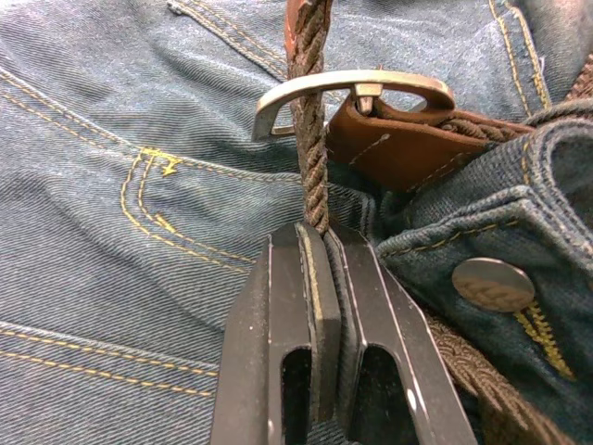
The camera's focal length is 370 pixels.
Estimate how far from the lens the silver buckle at (348, 83) is.
Options: 12.9 cm | 7.5 cm
7.5 cm
how far is it the spot at (312, 312) to the silver buckle at (348, 83)
Options: 4.6 cm | 7.1 cm
4.6 cm
What's the depth to the spot at (401, 60)?
Options: 9.1 cm | 18.1 cm
18.1 cm
Depth order question: does the spot at (312, 312) come after the spot at (358, 223) going away from the camera?
Options: No | Yes
No
So how far away from us is the spot at (31, 369) in this picture?
Options: 2.2 cm | 4.9 cm | 10.7 cm
10.7 cm
